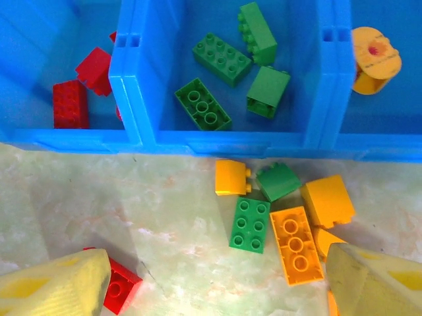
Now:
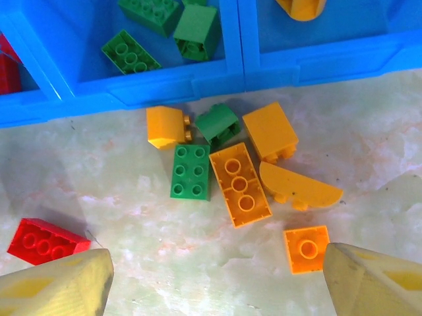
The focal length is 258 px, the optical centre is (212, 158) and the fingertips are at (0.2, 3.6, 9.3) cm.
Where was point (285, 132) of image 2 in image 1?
[344, 205]
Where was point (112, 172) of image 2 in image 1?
[170, 209]
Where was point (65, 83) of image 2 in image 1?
[151, 132]
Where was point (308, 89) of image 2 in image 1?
[365, 163]
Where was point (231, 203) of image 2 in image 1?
[286, 261]
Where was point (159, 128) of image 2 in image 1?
[226, 182]
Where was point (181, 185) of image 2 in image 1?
[241, 237]
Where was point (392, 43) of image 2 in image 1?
out of view
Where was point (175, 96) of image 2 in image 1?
[244, 153]
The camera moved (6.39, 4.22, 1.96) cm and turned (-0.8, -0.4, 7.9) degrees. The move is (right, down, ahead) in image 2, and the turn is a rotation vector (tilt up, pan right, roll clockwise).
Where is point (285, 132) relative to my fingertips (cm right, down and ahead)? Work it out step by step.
In image 1: (344, 205)
Lens distortion: small
Corrected for the turn = (344, 205) rotated by (0.8, 0.4, -7.9) degrees = (351, 183)
Shift in x = 351 - 285 = 66 px
Pixels from centre = 351 - 212 = 139 px
Depth = (focal length · move right - pixels from centre · move ahead) / shift = (258 · 6.39 - 139 · 1.96) / 66 = (1648.62 - 272.44) / 66 = 1376.18 / 66 = 20.9 cm
Right of the camera = (x - centre x) · depth / focal length = (285 - 212) · 20.9 / 258 = 5.9 cm
Down from the camera = (y - centre y) · depth / focal length = (132 - 158) · 20.9 / 258 = -2.1 cm
Offset = (right, down, depth) - fingertips = (5.9, -2.1, 20.9) - (0.2, 3.6, 9.3) = (5.7, -5.7, 11.6) cm
If I closed now, would that point be between the fingertips? no
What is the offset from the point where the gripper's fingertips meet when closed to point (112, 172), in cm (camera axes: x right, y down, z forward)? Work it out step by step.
In image 1: (170, 209)
Lens distortion: small
Corrected for the turn = (170, 209) rotated by (0.8, 0.4, -7.9) degrees = (179, 210)
Shift in x = 179 - 112 = 67 px
Pixels from centre = 179 - 212 = -33 px
Depth = (focal length · move right - pixels from centre · move ahead) / shift = (258 · 6.39 - (-33) · 1.96) / 67 = (1648.62 - (-64.68)) / 67 = 1713.3 / 67 = 25.6 cm
Right of the camera = (x - centre x) · depth / focal length = (112 - 212) · 25.6 / 258 = -9.9 cm
Down from the camera = (y - centre y) · depth / focal length = (172 - 158) · 25.6 / 258 = 1.4 cm
Offset = (right, down, depth) - fingertips = (-9.9, 1.4, 25.6) - (0.2, 3.6, 9.3) = (-10.1, -2.2, 16.3) cm
If I closed now, would that point be between the fingertips? no
